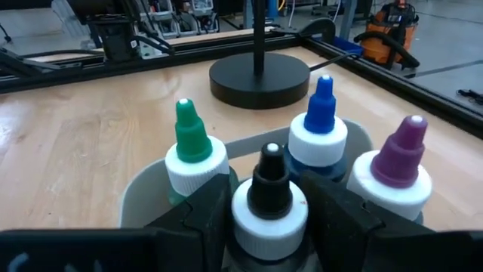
Q1. Relative to my gripper, is the green-tipped at 192,143 on the left or the right?
A1. left

Q2. Are my finger tips less than 10 cm off from the purple-tipped at 400,162?
A2. yes

Q3. Determine if the blue-tipped at 321,128 is positioned left of the end effector.
A3. no

Q4. What's the remaining forward stroke to the blue-tipped at 321,128 in cm? Round it.
A4. 1 cm

Q5. To center the gripper's aim on the green-tipped at 192,143, which vertical direction in the camera picture?
A5. up

